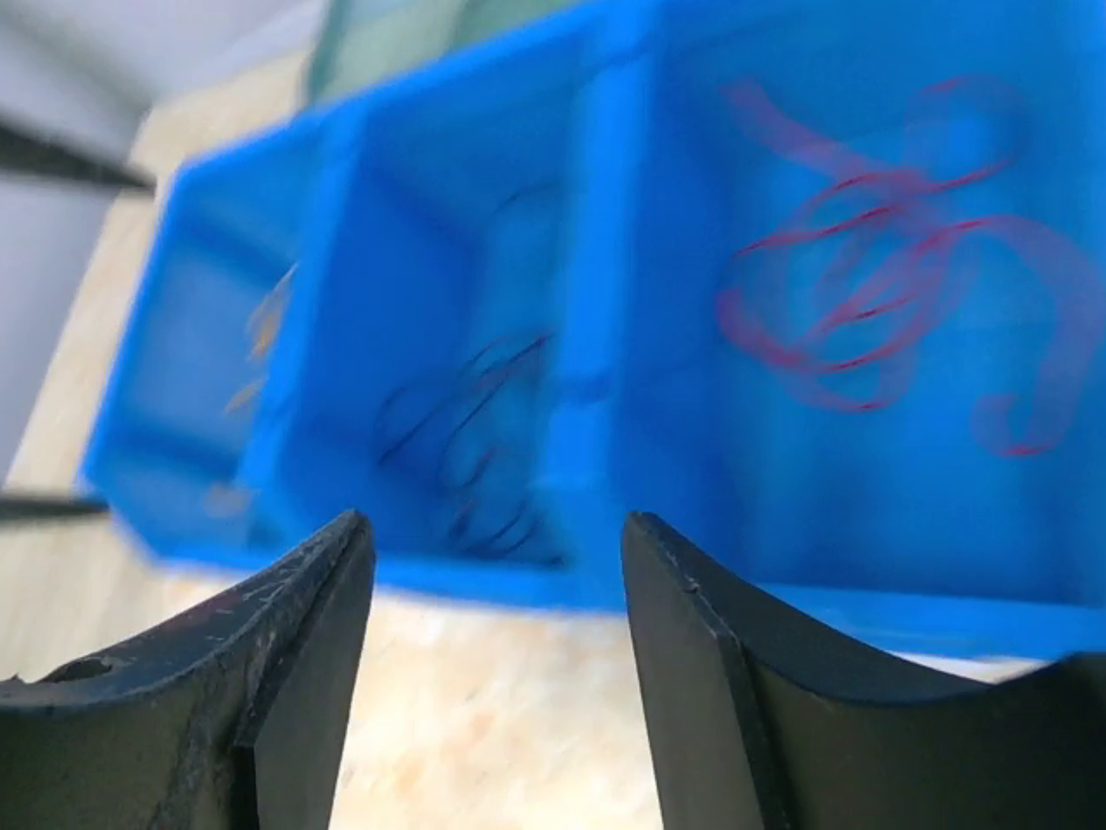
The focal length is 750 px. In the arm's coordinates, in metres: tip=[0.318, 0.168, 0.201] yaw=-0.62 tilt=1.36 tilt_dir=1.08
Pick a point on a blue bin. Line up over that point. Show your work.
Blue bin: pixel (959, 549)
Spot straight below the gripper: (761, 651)
Offset right in the picture ≈ 0.076 m
Offset up in the picture ≈ 0.029 m
Picture right, in the arm's axes = (cos(yaw), sin(yaw)) = (cos(-0.62), sin(-0.62)) = (0.814, -0.581)
Picture up, in the arm's axes = (-sin(yaw), cos(yaw)) = (0.581, 0.814)
Move = offset right × picture right + offset up × picture up = 0.076 × (0.814, -0.581) + 0.029 × (0.581, 0.814) = (0.079, -0.021) m
New position = tip + move = (0.318, 0.168) + (0.079, -0.021) = (0.397, 0.147) m
Distance to move = √(0.079² + (-0.021)²) = 0.082 m
Lined up already (within 0.02 m)? 0.082 ≥ 0.02, so no
